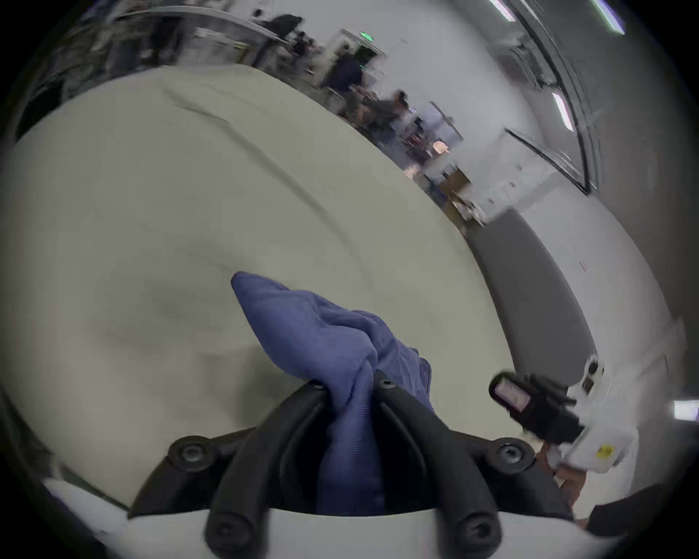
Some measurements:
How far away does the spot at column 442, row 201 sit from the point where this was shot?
5.26 m
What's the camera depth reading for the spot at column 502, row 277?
1.15 m
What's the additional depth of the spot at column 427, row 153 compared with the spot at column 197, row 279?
5.81 m
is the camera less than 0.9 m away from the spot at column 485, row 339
Yes
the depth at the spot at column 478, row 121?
4.65 m
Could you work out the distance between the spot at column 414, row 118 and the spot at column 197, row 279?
7.43 m
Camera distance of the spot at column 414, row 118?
5.06 m
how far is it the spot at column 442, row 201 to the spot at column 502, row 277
4.93 m
